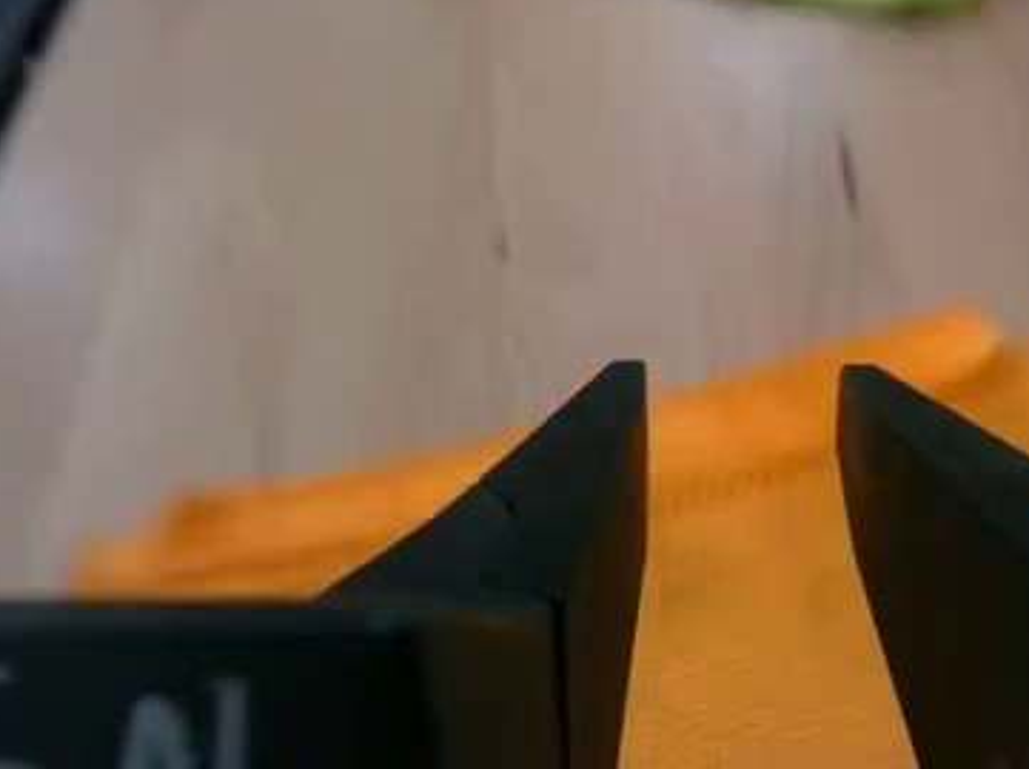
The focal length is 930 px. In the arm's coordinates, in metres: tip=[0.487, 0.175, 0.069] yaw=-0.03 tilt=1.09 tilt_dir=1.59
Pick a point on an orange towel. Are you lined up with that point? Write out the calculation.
Orange towel: at (759, 679)
Where the gripper would land, going straight down: (751, 641)
Gap right in the image ~ 0.001 m
Gap up in the image ~ -0.006 m
Image right, in the arm's axes = (cos(yaw), sin(yaw)) = (cos(-0.03), sin(-0.03)) = (1.000, -0.030)
Image up, in the arm's axes = (-sin(yaw), cos(yaw)) = (0.030, 1.000)
Move = gap right * image right + gap up * image up = 0.001 * (1.000, -0.030) + (-0.006) * (0.030, 1.000) = (0.001, -0.006) m
New position = tip + move = (0.487, 0.175) + (0.001, -0.006) = (0.488, 0.169) m
Distance to move = sqrt(0.001**2 + (-0.006)**2) = 0.006 m
Lined up (within 0.02 m)? 0.006 < 0.02, so yes
